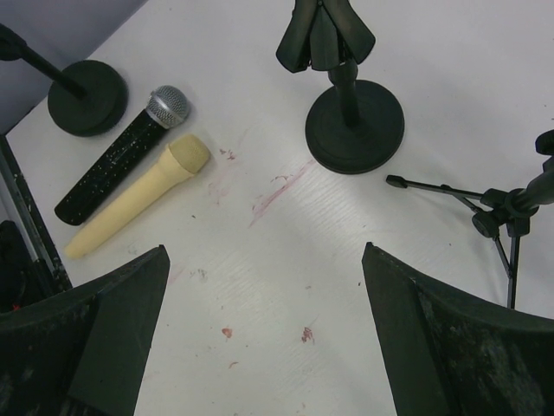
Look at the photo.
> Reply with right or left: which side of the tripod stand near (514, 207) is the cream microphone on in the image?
left
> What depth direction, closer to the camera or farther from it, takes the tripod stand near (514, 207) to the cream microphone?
farther
